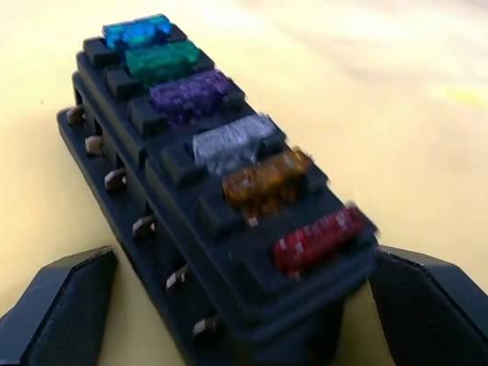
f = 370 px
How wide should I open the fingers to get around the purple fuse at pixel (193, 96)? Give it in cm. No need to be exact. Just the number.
1
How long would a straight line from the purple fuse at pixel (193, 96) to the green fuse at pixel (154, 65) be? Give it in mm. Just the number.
16
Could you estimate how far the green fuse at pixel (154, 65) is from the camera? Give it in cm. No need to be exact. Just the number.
10
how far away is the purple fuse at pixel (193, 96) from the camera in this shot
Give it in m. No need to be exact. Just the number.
0.09
